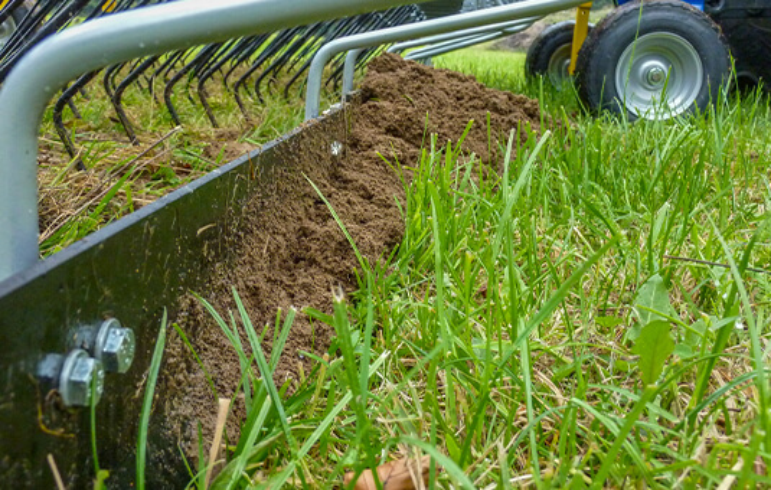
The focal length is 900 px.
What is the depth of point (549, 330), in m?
0.56
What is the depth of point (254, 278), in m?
0.55
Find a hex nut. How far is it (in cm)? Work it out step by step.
Position in the image: (81, 379)
Edge pixels: (81, 349), (81, 405)
Span in the image = 405 - 349 = 56 px
Real span: about 2.5 cm
Distance from the camera = focal length * real span / span in the image = 900 * 2.5 / 56 = 40.2 cm
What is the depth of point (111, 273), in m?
0.42
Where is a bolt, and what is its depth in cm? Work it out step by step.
Position in the image: (107, 345)
Edge pixels: (74, 332), (133, 355)
Span in the image = sqrt((133 - 74)^2 + (355 - 332)^2) = 63 px
Real span: about 2.9 cm
Distance from the camera = focal length * real span / span in the image = 900 * 2.9 / 63 = 41.4 cm
